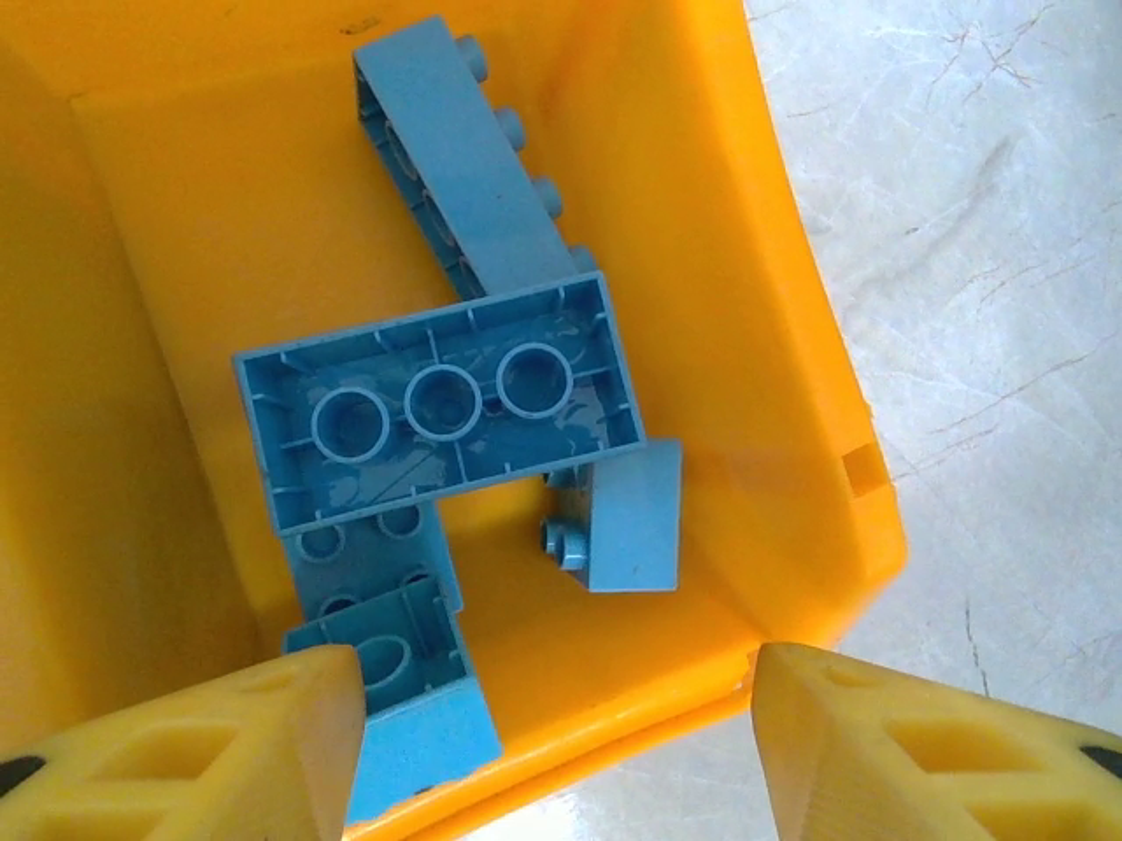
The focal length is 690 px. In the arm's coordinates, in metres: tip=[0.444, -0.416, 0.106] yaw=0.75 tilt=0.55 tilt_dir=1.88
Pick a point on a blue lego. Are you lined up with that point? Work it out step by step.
Blue lego: pixel (468, 395)
Spot straight below the gripper: (481, 590)
Error right in the image: about -0.009 m
Error up in the image: about 0.040 m
Image right, in the arm's axes = (cos(yaw), sin(yaw)) = (cos(0.75), sin(0.75)) = (0.732, 0.682)
Image up, in the arm's axes = (-sin(yaw), cos(yaw)) = (-0.682, 0.732)
Move = error right * image right + error up * image up = -0.009 * (0.732, 0.682) + 0.040 * (-0.682, 0.732) = (-0.034, 0.023) m
Goal = tip + move = (0.444, -0.416) + (-0.034, 0.023) = (0.410, -0.393) m
Length of the move = sqrt((-0.034)^2 + 0.023^2) = 0.041 m
Lined up (within 0.02 m)? 0.041 >= 0.02, so no
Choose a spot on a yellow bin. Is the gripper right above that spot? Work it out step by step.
Yellow bin: pixel (200, 209)
Spot straight below the gripper: (481, 590)
Error right in the image: about -0.062 m
Error up in the image: about 0.085 m
Image right, in the arm's axes = (cos(yaw), sin(yaw)) = (cos(0.75), sin(0.75)) = (0.732, 0.682)
Image up, in the arm's axes = (-sin(yaw), cos(yaw)) = (-0.682, 0.732)
Move = error right * image right + error up * image up = -0.062 * (0.732, 0.682) + 0.085 * (-0.682, 0.732) = (-0.103, 0.020) m
Goal = tip + move = (0.444, -0.416) + (-0.103, 0.020) = (0.341, -0.396) m
Length of the move = sqrt((-0.103)^2 + 0.020^2) = 0.105 m
Lined up (within 0.02 m)? 0.105 >= 0.02, so no
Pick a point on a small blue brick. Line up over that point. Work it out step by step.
Small blue brick: pixel (353, 561)
Spot straight below the gripper: (481, 590)
Error right in the image: about -0.027 m
Error up in the image: about 0.010 m
Image right, in the arm's axes = (cos(yaw), sin(yaw)) = (cos(0.75), sin(0.75)) = (0.732, 0.682)
Image up, in the arm's axes = (-sin(yaw), cos(yaw)) = (-0.682, 0.732)
Move = error right * image right + error up * image up = -0.027 * (0.732, 0.682) + 0.010 * (-0.682, 0.732) = (-0.027, -0.011) m
Goal = tip + move = (0.444, -0.416) + (-0.027, -0.011) = (0.417, -0.427) m
Length of the move = sqrt((-0.027)^2 + (-0.011)^2) = 0.029 m
Lined up to begin with (within 0.02 m)? 0.029 >= 0.02, so no
